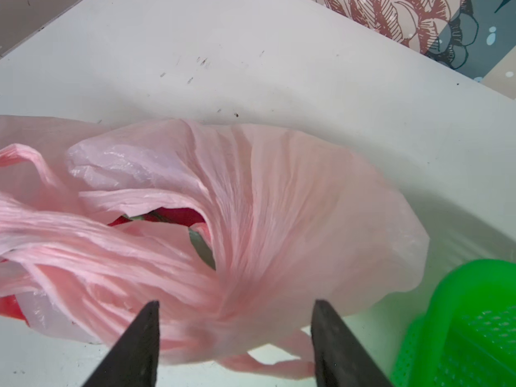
Input: Where does the green basket at (x=509, y=343) lie vertically with respect to the gripper's line of approach, according to the wrist camera? No need to be exact. Say it as you would aloud.
Output: Six inches down
Input: Along the approach direction, how far must the gripper still advance to reach the green basket at (x=509, y=343)? No need to be exact. Say it as you would aloud.
Output: Four inches
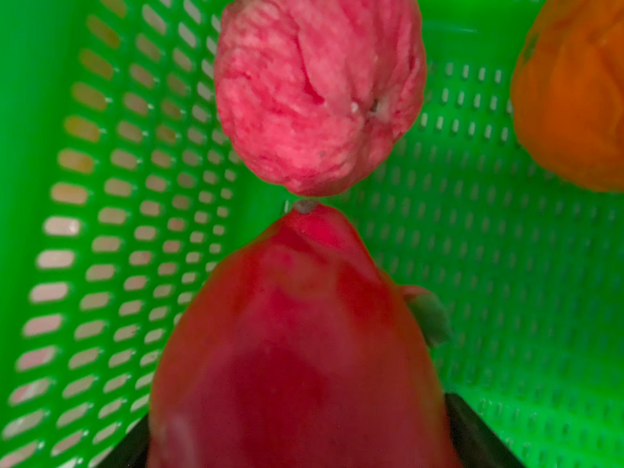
Input: Where does the green basket at (x=53, y=138) lie vertically with respect to the gripper's line of approach, according to the wrist camera? No need to be exact. Say it as you would aloud.
Output: Three inches up
